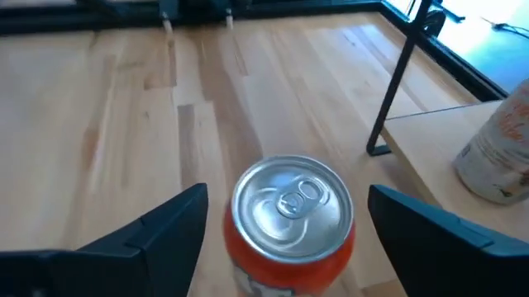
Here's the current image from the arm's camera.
lateral correction for the tall light-coloured can at (491, 163): right
TCP to the tall light-coloured can at (491, 163) along tool axis (millimeters): 84
